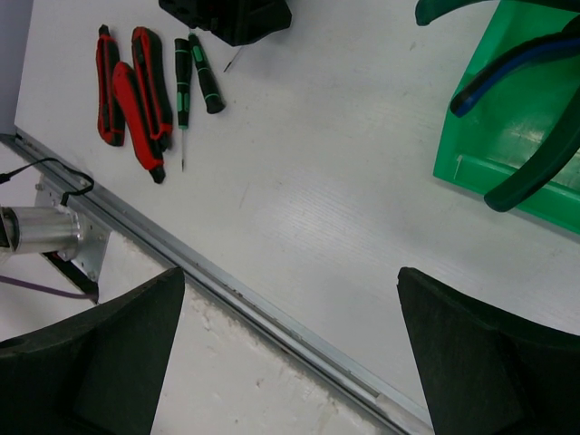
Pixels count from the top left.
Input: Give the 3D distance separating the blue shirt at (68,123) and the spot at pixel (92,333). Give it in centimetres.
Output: I don't see the blue shirt anywhere in the frame.
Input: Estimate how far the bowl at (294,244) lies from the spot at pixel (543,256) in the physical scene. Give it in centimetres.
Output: I can't spot any bowl.
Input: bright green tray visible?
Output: Yes
